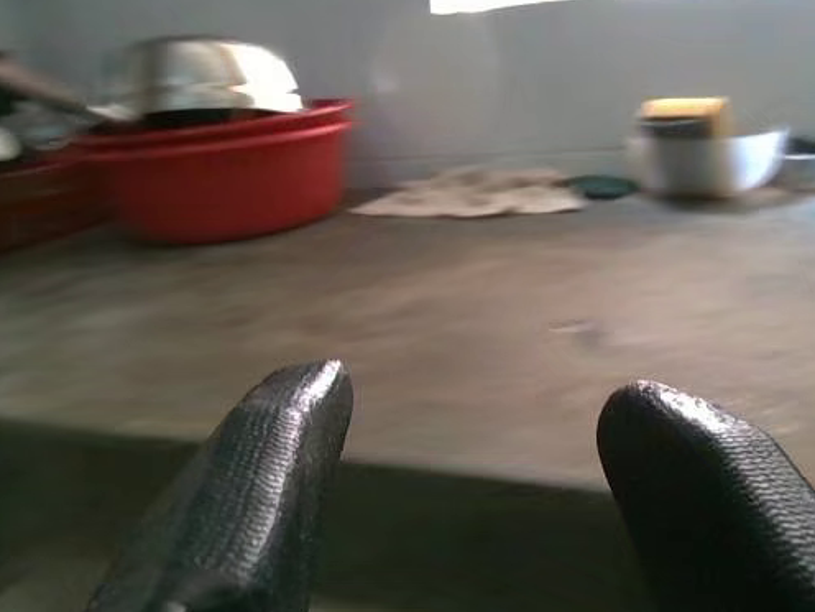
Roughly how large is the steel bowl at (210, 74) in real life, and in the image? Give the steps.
Physical size ~ 17.5 cm
Endpoints: (101, 78), (290, 72)
Size in the image = sqrt((290 - 101)**2 + (78 - 72)**2) = 189 px
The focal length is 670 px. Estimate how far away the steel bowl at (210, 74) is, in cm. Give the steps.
Distance from the camera = focal length * physical size / size in the image = 670 * 17.5 / 189 = 62.0 cm
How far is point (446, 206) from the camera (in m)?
0.687
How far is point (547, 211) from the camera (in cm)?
62.3
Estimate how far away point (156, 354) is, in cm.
37.2
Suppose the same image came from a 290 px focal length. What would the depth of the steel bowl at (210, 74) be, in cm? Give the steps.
Distance from the camera = focal length * physical size / size in the image = 290 * 17.5 / 189 = 26.9 cm
